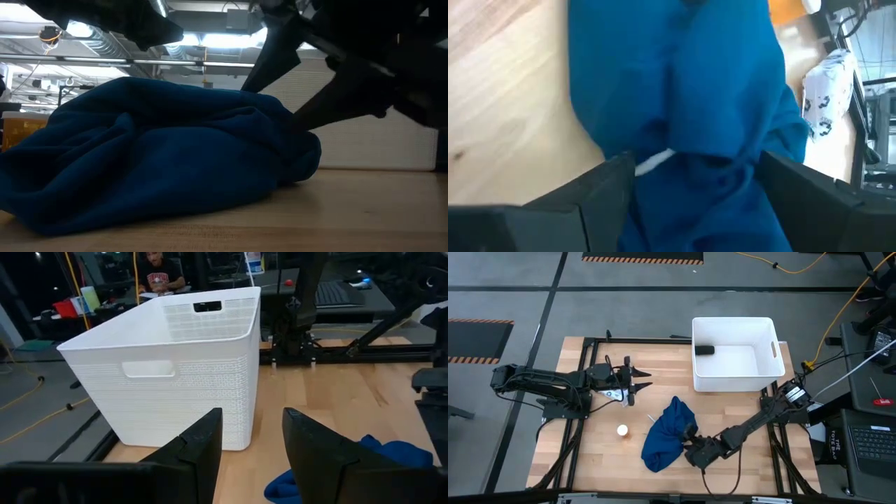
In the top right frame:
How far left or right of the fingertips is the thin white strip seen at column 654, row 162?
left: 19 mm

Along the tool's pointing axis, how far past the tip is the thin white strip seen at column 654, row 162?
9 mm

